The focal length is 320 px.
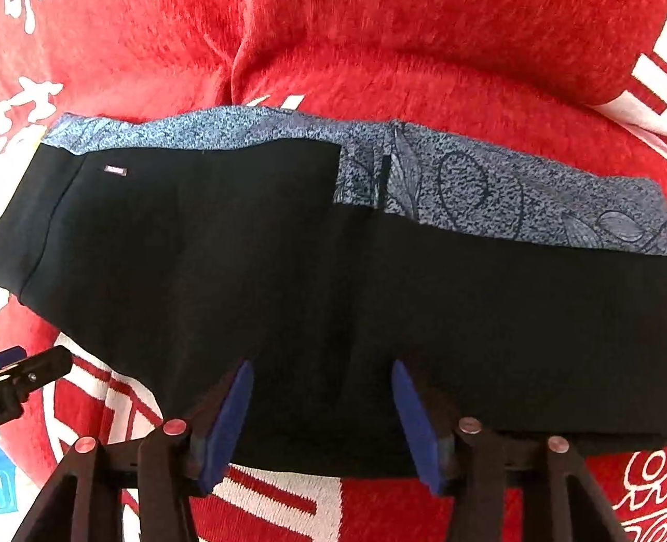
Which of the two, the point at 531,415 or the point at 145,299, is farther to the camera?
the point at 145,299

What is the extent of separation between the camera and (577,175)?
0.137 m

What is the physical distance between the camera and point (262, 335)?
5.62 inches

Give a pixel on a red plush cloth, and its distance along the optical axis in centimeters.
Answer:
[379, 34], 20.1 centimeters

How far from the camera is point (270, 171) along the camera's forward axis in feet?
0.565

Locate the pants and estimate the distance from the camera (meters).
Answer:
(327,294), 0.143 meters

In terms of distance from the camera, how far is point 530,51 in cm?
16.0

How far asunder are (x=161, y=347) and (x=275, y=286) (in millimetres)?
81

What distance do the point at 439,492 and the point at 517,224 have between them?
4.86 inches

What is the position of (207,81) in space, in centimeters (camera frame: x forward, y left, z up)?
(26.3, 12.5, 19.5)

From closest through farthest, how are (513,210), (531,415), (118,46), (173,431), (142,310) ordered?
(173,431) → (531,415) → (513,210) → (142,310) → (118,46)

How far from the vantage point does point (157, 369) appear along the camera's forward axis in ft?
0.520

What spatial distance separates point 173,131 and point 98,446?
0.225 metres

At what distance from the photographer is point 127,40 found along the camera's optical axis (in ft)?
0.711

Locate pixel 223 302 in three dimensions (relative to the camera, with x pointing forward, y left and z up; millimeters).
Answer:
(152, 55, -16)

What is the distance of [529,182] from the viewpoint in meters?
0.138

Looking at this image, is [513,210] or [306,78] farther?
[306,78]

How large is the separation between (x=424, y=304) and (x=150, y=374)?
0.518 ft

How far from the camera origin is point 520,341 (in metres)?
0.118
